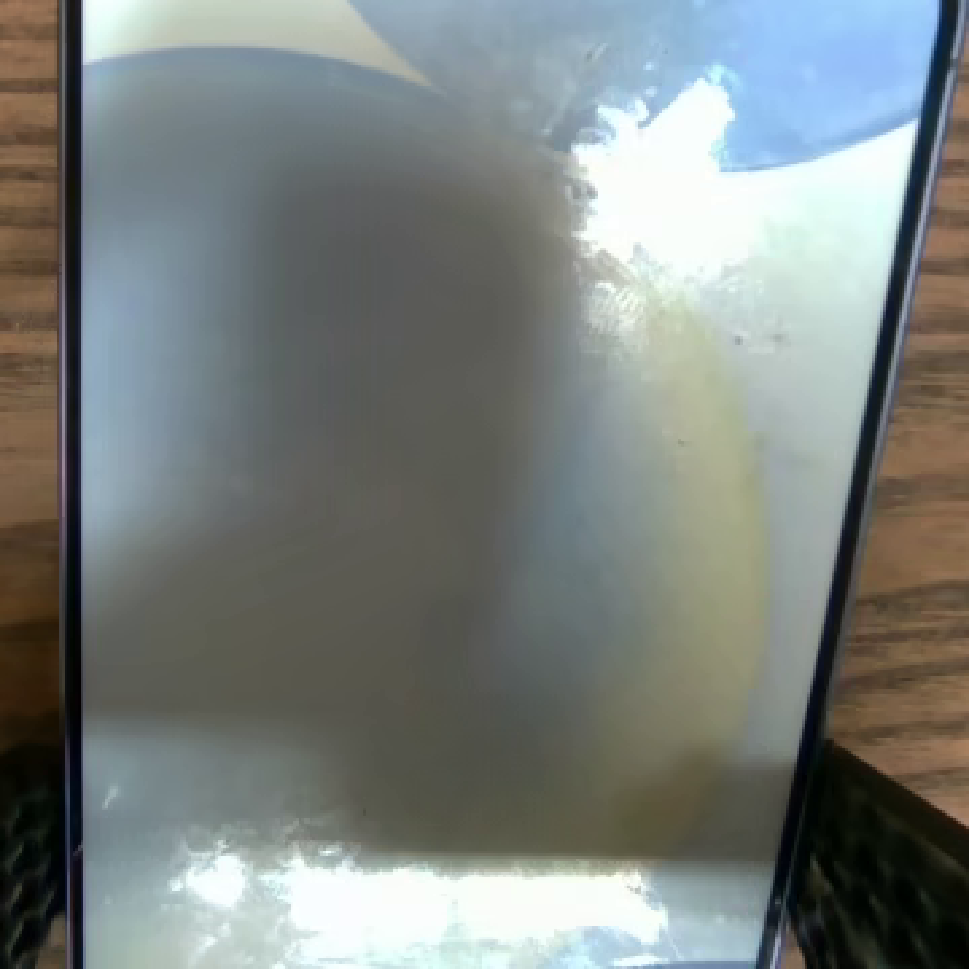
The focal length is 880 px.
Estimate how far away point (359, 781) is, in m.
0.086
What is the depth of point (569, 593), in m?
0.082
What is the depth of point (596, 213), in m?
0.074
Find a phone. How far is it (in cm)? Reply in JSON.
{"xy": [491, 243], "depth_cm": 7.5}
